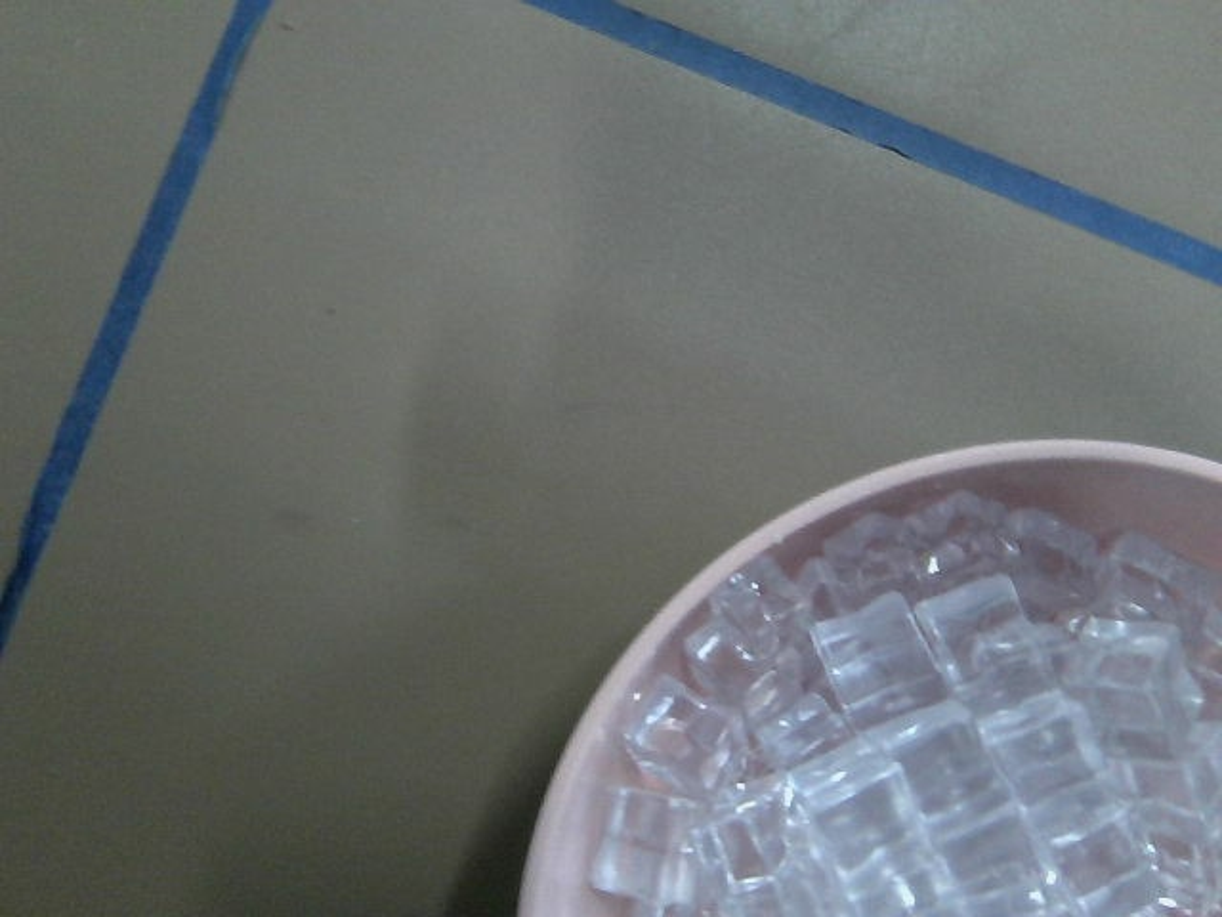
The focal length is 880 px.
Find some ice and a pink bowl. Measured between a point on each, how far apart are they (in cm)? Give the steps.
Ice: at (884, 677), depth ≈ 20.6 cm
Pink bowl: at (1104, 486), depth ≈ 18.4 cm
Gap in the image plane ≈ 6.0 cm
Depth gap = 20.6 - 18.4 = 2.2 cm
Straight-line distance = √(gap in the image plane² + depth gap²) = √(6.0² + 2.2²) = 6.4 cm
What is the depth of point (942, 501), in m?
0.21
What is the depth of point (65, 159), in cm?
26.3
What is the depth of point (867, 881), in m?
0.20
